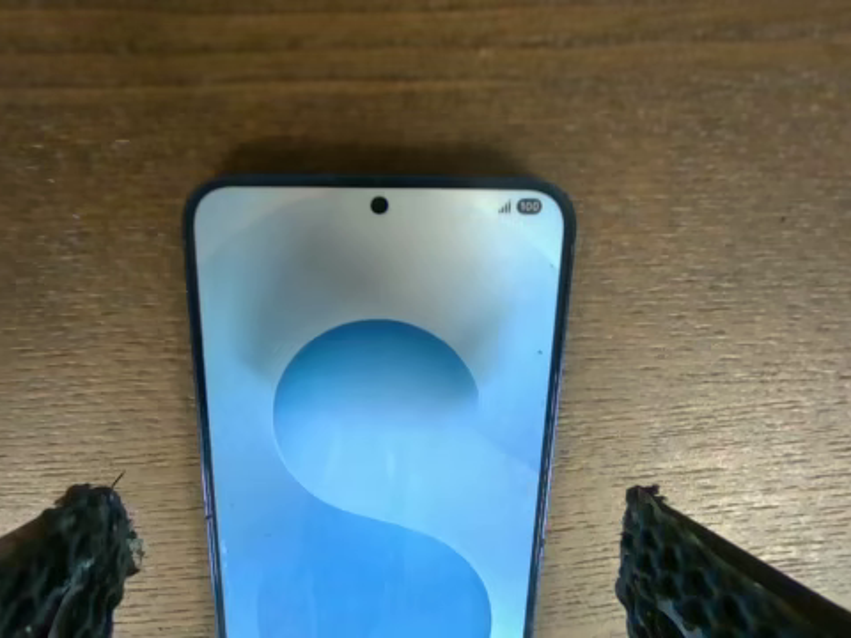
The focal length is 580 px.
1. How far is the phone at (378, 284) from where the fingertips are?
About 4.6 cm from the phone at (378, 284).
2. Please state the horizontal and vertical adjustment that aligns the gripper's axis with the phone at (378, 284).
Go 0.1 cm left and 2.7 cm up.
